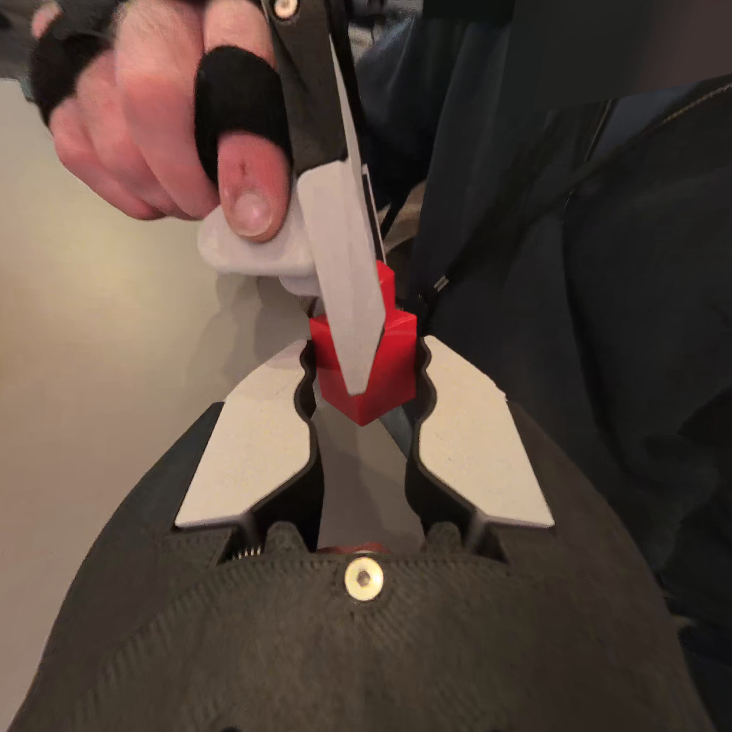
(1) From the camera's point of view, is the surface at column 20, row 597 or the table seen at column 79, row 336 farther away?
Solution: the table seen at column 79, row 336
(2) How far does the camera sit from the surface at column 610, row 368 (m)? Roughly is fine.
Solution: 0.23 m or so.
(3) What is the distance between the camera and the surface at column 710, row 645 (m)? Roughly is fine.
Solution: 0.20 m, roughly.
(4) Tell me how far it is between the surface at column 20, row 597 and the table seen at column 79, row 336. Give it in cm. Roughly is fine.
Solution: Looks like 18 cm.
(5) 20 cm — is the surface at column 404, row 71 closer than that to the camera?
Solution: no
